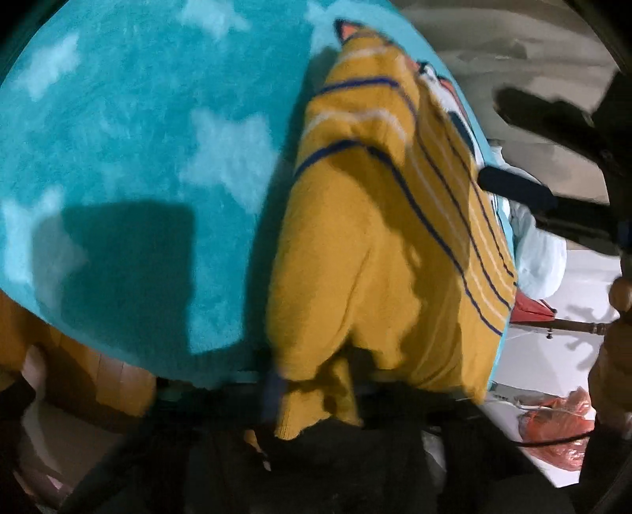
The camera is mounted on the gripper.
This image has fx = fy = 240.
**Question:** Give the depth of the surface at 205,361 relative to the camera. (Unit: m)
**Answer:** 0.103 metres

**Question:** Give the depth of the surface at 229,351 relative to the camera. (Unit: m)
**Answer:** 0.110 metres

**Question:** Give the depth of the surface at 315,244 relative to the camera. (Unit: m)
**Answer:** 0.093 metres

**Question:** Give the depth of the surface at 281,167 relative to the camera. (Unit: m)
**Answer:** 0.120 metres

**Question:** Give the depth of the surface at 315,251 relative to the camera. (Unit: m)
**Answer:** 0.093 metres

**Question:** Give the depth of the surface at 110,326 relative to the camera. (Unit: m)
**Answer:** 0.076 metres

